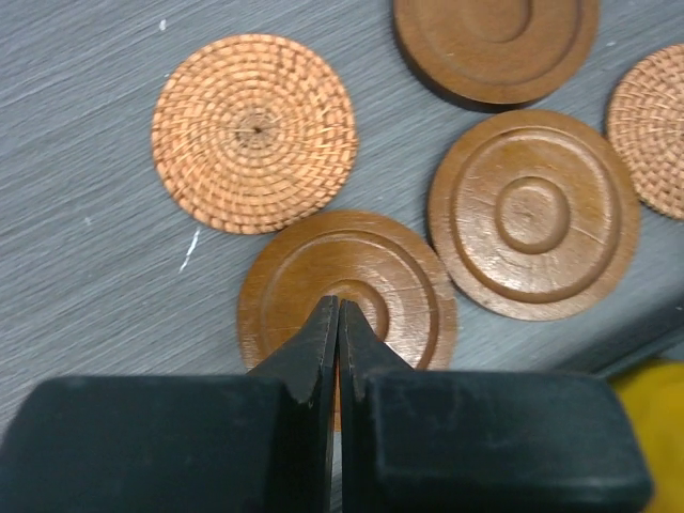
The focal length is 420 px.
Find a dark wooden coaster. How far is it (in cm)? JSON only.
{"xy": [502, 52], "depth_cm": 21.9}
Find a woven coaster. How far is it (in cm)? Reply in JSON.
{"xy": [647, 106], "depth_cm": 22.4}
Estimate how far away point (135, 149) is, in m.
0.22
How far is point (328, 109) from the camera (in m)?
0.22
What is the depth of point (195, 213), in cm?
21.3
